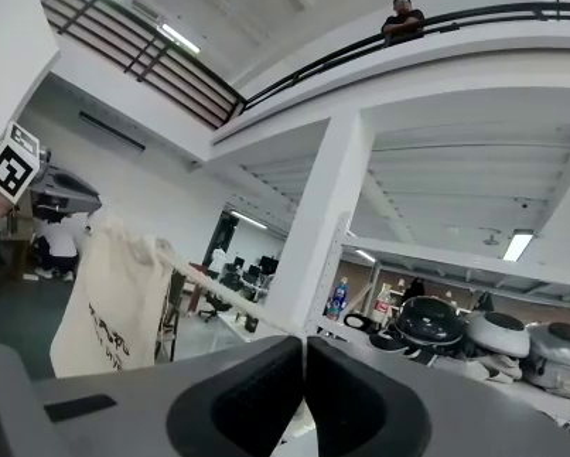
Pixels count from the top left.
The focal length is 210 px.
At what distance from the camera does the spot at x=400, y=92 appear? Roughly 99.0 centimetres from the viewpoint.
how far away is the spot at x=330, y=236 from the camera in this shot Depth: 110.5 centimetres.
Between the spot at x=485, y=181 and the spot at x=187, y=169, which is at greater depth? The spot at x=187, y=169 is deeper.
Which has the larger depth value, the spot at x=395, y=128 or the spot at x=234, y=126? The spot at x=234, y=126 is further.
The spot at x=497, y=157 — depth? It's about 118.1 centimetres away.
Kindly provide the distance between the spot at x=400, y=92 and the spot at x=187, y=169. It's about 393.2 centimetres.
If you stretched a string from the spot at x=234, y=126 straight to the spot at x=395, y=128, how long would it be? Best guess: 191.2 centimetres.
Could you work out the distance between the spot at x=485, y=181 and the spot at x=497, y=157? Around 36.2 centimetres.
